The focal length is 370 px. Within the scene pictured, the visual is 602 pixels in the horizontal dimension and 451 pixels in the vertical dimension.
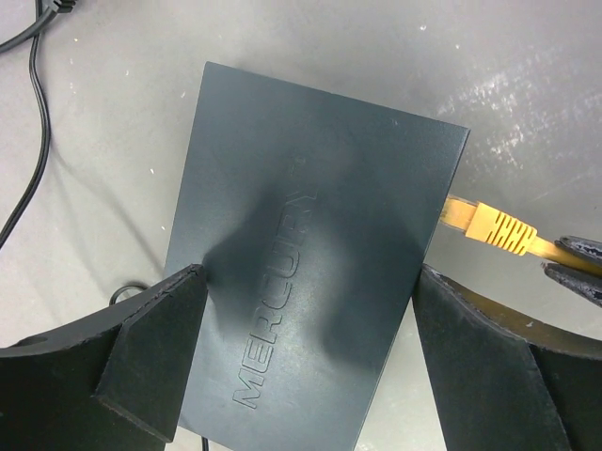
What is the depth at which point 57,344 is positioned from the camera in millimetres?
72

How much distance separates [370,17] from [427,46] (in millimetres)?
26

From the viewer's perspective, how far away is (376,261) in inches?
5.25

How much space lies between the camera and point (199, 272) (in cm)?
14.1

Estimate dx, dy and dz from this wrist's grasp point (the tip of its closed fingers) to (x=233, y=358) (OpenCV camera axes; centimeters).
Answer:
(-3.0, 3.5, 0.0)

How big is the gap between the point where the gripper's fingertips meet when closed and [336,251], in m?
0.020

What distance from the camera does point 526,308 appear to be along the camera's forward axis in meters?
0.164

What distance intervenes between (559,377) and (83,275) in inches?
8.11

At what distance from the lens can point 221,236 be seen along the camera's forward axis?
0.469ft

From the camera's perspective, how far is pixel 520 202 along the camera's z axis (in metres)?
0.155

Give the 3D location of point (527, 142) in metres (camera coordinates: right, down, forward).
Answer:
(0.091, -0.035, 0.150)

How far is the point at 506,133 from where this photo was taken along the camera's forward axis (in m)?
0.150

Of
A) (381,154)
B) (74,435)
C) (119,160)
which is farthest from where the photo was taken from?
(119,160)

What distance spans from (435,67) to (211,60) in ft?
0.313

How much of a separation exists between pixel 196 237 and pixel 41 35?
123mm

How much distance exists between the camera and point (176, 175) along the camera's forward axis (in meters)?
0.173

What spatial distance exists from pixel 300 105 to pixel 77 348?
0.097 metres

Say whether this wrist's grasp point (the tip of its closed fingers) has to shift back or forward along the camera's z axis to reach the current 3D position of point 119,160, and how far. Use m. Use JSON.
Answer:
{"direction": "forward", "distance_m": 0.026}

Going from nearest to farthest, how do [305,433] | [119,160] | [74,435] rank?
[74,435]
[305,433]
[119,160]

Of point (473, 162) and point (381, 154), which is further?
point (473, 162)

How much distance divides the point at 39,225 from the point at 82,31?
0.099 metres

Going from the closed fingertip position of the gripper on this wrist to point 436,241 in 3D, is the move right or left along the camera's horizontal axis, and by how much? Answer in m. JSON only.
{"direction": "right", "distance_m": 0.057}

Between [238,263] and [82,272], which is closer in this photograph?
[238,263]

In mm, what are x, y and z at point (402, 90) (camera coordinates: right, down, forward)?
(40, -56, 152)

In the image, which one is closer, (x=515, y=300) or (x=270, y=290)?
(x=270, y=290)

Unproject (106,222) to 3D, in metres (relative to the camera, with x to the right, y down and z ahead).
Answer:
(-0.100, -0.002, 0.183)

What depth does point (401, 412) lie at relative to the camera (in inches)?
7.21
